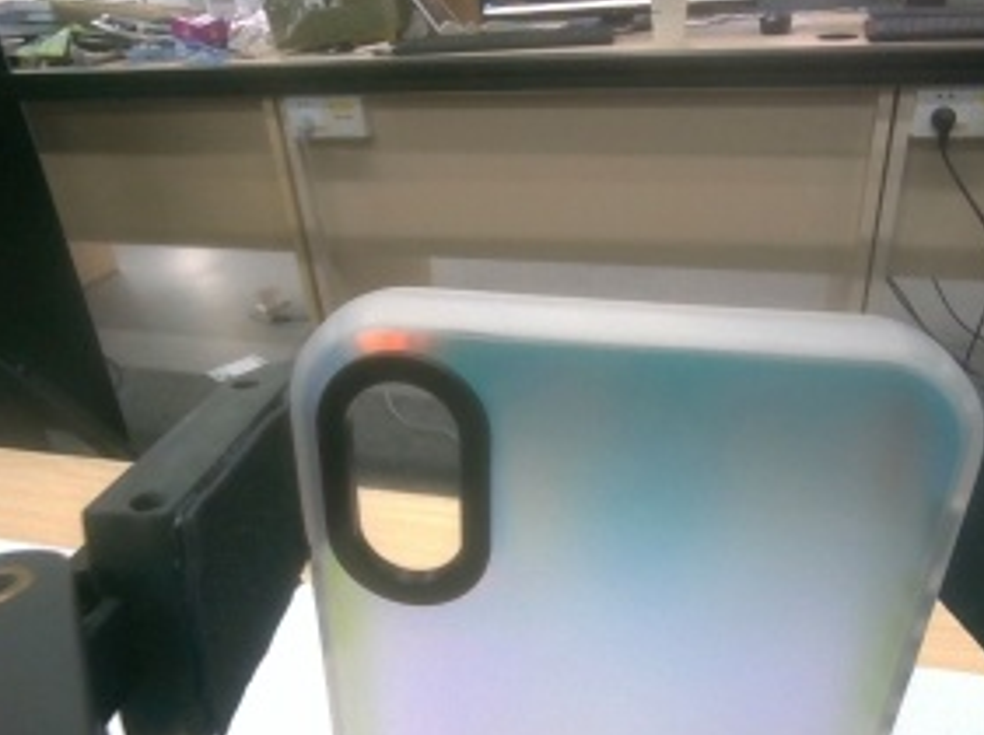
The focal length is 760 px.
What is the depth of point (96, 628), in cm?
6.3
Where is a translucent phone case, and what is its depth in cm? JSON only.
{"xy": [635, 544], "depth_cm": 7.2}
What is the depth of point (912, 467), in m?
0.07
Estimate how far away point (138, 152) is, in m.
1.72
